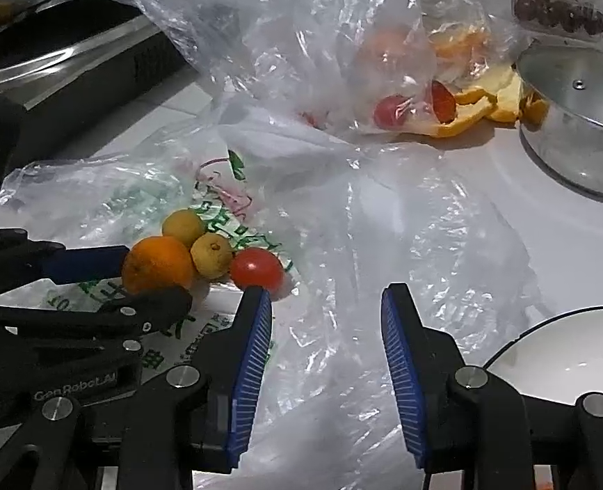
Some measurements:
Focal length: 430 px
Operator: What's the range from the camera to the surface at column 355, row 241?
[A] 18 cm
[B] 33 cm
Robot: [A] 18 cm
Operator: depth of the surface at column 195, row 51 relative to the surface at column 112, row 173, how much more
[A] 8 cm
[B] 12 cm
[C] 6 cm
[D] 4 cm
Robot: [A] 8 cm
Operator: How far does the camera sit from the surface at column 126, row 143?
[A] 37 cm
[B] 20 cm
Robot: [A] 37 cm
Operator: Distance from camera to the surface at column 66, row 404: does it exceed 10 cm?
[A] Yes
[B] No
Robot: [B] No
